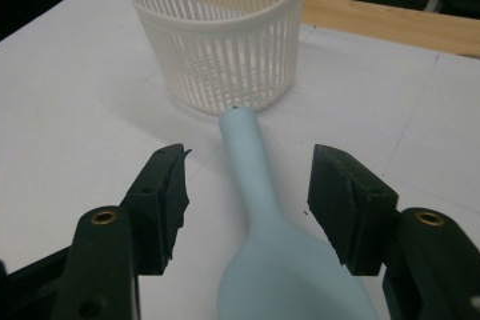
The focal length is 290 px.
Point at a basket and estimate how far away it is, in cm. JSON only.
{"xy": [224, 42], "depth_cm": 18.3}
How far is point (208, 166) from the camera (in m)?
0.230
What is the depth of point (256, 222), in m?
0.172
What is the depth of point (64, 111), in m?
0.299
